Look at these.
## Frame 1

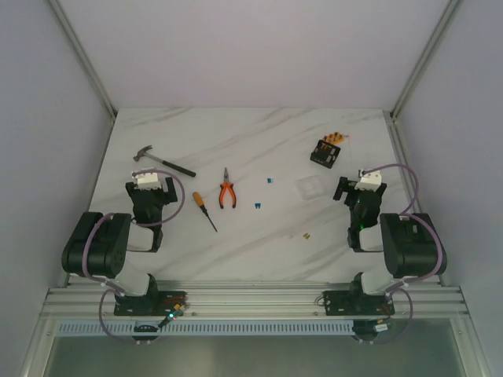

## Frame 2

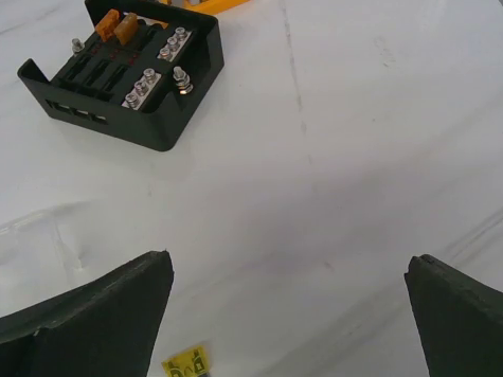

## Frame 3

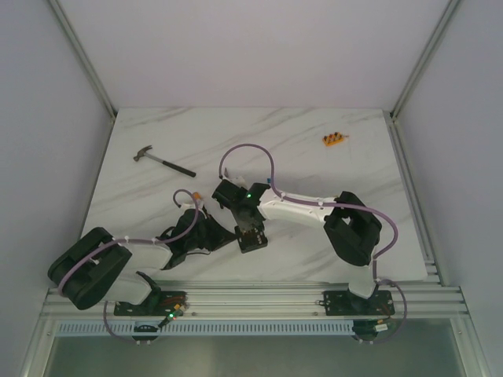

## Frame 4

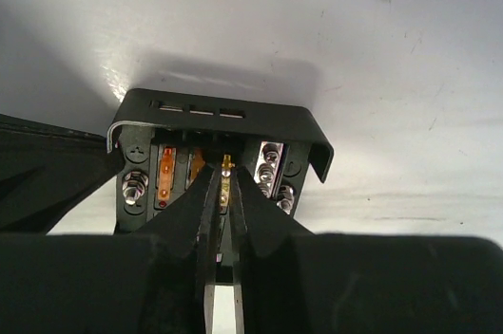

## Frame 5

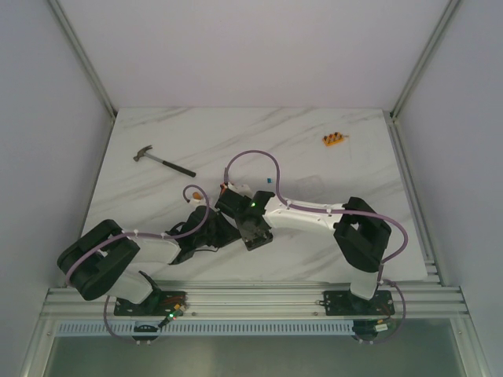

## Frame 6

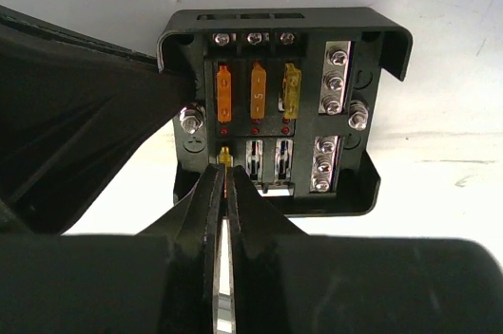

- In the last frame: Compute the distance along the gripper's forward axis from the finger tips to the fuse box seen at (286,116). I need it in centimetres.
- The fuse box seen at (286,116): 1.7 cm.
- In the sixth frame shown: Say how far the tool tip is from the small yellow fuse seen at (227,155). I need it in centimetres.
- It measures 1.3 cm.
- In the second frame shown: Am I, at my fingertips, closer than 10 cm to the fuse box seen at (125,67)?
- No.
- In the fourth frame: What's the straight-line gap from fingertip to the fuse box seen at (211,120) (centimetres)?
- About 2.1 cm.
